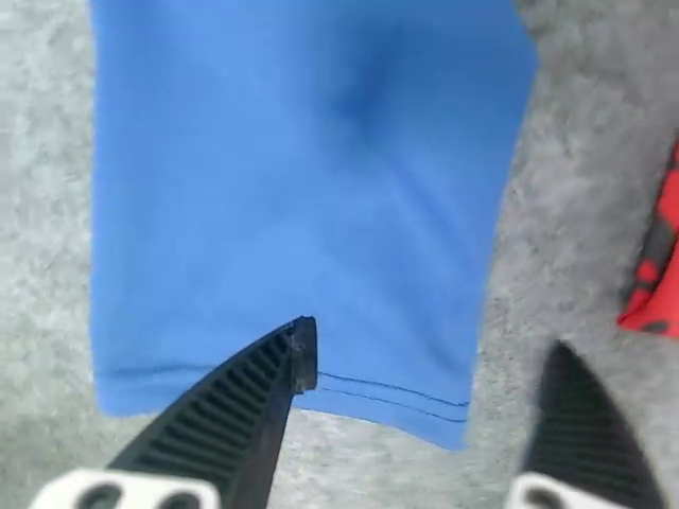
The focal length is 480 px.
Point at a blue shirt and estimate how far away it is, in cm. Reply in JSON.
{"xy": [307, 159], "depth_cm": 18.6}
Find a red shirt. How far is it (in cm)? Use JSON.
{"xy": [651, 266], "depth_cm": 18.5}
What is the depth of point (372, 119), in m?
0.18
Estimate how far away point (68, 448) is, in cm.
24.6
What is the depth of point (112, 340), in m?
0.22
